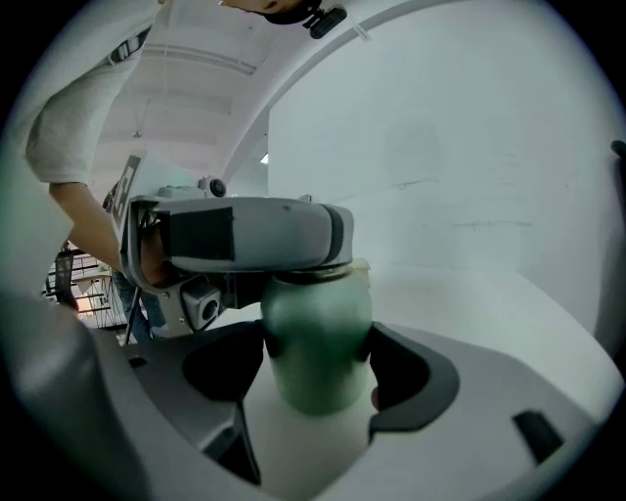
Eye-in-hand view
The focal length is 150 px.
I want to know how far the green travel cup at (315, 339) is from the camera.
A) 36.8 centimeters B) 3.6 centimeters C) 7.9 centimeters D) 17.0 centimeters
C)
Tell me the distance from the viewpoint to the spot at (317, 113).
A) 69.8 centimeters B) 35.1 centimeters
A)
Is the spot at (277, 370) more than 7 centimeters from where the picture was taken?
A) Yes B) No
A)
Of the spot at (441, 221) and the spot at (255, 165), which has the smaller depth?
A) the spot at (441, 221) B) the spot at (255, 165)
A)
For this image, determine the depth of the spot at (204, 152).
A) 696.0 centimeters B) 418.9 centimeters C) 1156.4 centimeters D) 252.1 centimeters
D)
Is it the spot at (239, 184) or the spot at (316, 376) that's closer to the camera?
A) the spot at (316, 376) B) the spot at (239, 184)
A)
